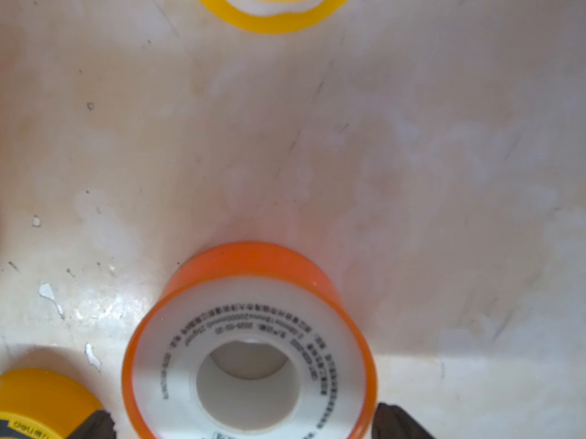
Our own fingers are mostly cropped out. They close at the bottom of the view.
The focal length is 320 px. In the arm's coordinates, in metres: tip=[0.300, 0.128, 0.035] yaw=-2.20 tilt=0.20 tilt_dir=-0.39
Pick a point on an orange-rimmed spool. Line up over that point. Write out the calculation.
Orange-rimmed spool: at (223, 405)
Spot straight below the gripper: (250, 406)
Error right in the image: about -0.009 m
Error up in the image: about -0.003 m
Image right, in the arm's axes = (cos(yaw), sin(yaw)) = (cos(-2.20), sin(-2.20)) = (-0.589, -0.808)
Image up, in the arm's axes = (-sin(yaw), cos(yaw)) = (0.808, -0.589)
Move = error right * image right + error up * image up = -0.009 * (-0.589, -0.808) + (-0.003) * (0.808, -0.589) = (0.003, 0.009) m
Target = tip + move = (0.300, 0.128) + (0.003, 0.009) = (0.303, 0.137) m
Distance to move = sqrt(0.003^2 + 0.009^2) = 0.009 m
Lined up before moving (within 0.02 m)? 0.009 < 0.02, so yes
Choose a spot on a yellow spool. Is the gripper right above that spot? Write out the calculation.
Yellow spool: at (33, 405)
Spot straight below the gripper: (250, 406)
Error right in the image: about -0.076 m
Error up in the image: about -0.006 m
Image right, in the arm's axes = (cos(yaw), sin(yaw)) = (cos(-2.20), sin(-2.20)) = (-0.589, -0.808)
Image up, in the arm's axes = (-sin(yaw), cos(yaw)) = (0.808, -0.589)
Move = error right * image right + error up * image up = -0.076 * (-0.589, -0.808) + (-0.006) * (0.808, -0.589) = (0.040, 0.065) m
Target = tip + move = (0.300, 0.128) + (0.040, 0.065) = (0.340, 0.193) m
Distance to move = sqrt(0.040^2 + 0.065^2) = 0.076 m
Lined up (within 0.02 m)? 0.076 >= 0.02, so no
